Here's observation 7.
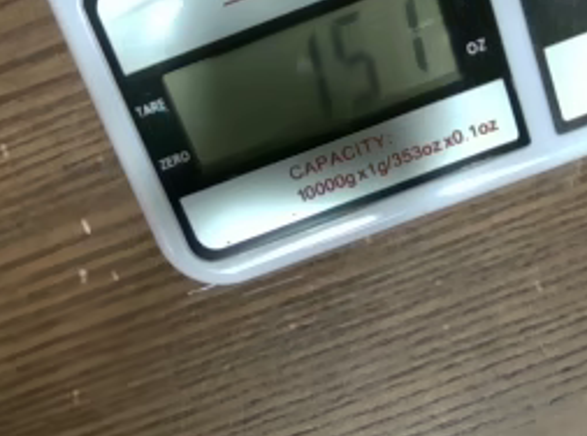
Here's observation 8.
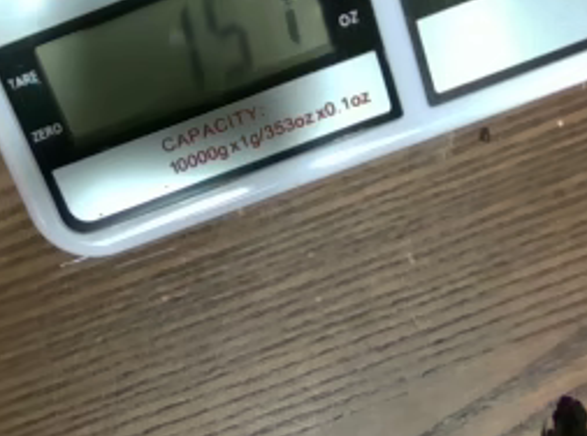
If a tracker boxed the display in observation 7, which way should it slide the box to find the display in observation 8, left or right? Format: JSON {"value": "left"}
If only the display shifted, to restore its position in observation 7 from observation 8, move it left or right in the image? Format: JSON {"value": "right"}
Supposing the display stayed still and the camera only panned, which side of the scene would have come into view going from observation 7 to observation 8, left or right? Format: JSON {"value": "right"}
